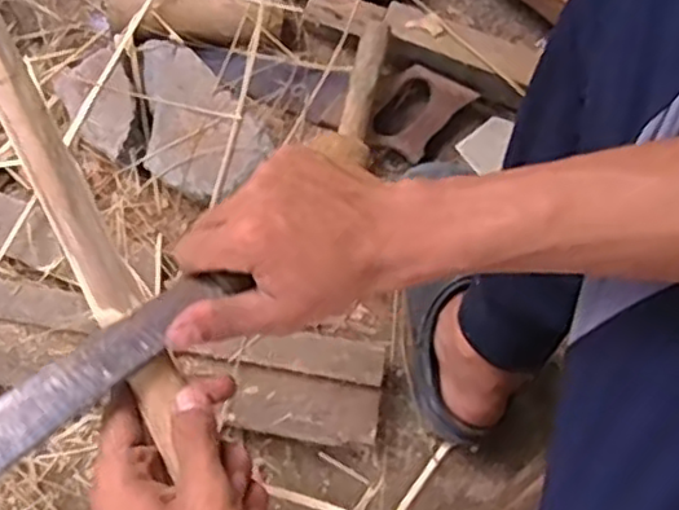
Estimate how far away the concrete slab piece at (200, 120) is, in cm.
79.1
